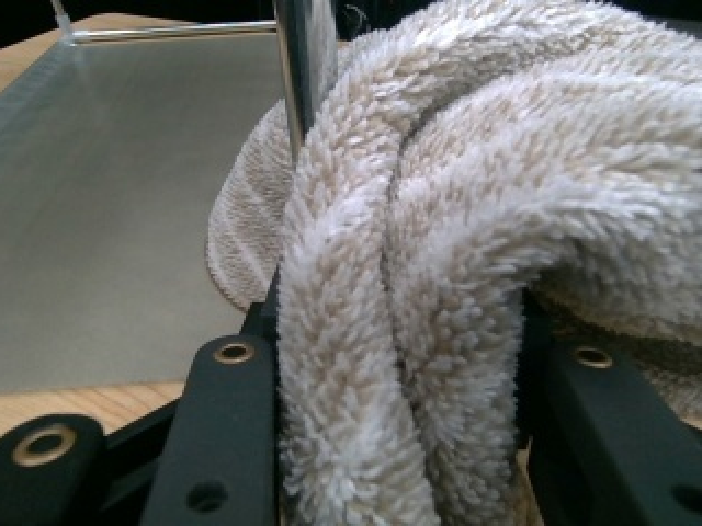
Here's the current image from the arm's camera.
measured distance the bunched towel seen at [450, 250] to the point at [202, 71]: 44 cm
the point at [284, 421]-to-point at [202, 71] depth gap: 37 cm
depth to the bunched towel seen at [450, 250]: 7 cm
